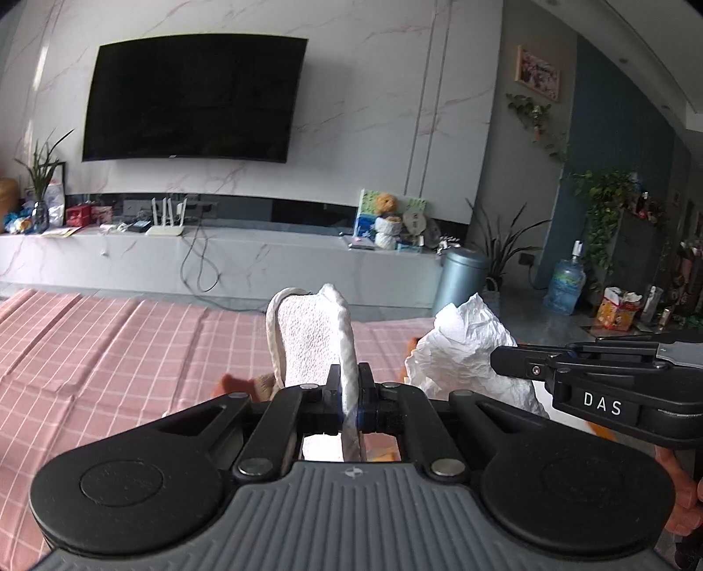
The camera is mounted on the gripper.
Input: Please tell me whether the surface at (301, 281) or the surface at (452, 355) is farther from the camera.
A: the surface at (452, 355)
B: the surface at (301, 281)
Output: B
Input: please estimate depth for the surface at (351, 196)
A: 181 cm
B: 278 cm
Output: A
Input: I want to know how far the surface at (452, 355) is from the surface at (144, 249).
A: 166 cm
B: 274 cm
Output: A
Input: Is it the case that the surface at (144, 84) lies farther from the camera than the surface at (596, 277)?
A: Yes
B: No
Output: B
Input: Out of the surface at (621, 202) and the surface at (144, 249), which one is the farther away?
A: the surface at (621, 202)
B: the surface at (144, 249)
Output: A
